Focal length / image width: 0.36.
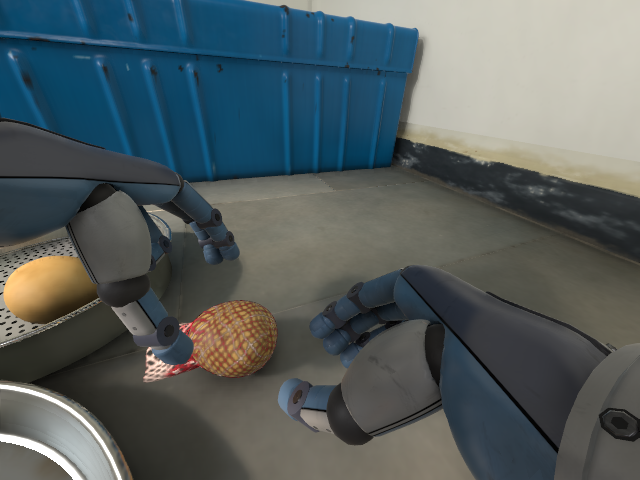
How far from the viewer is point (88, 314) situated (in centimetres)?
19.0

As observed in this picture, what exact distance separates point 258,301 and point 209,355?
0.304ft

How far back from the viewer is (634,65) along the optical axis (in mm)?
338

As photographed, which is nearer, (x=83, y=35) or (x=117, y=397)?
(x=117, y=397)

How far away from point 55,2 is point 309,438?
663mm

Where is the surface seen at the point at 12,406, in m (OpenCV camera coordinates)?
(-0.184, 0.100, 0.149)

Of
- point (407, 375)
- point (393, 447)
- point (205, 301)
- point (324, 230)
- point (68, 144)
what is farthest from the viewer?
point (324, 230)

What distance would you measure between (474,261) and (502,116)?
13.87 inches

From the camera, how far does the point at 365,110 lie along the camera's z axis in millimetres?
655

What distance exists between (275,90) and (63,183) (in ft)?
1.840

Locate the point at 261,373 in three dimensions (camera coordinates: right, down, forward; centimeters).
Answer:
(-4.6, 10.5, 19.5)

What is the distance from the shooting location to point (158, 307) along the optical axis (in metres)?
0.119

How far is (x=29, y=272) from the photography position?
0.625ft

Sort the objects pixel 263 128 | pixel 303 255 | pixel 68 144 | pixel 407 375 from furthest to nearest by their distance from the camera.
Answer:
pixel 263 128 → pixel 303 255 → pixel 68 144 → pixel 407 375

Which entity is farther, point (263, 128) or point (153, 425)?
point (263, 128)

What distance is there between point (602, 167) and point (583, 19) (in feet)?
0.734

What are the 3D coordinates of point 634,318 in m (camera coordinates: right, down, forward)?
(0.330, 0.082, 0.261)

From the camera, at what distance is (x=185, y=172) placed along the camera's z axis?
0.560 m

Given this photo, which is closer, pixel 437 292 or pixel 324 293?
pixel 437 292

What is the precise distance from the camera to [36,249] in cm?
29.8

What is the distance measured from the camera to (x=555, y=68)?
1.352ft

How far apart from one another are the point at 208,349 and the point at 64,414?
7.7 cm

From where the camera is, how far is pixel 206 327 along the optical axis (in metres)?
0.176
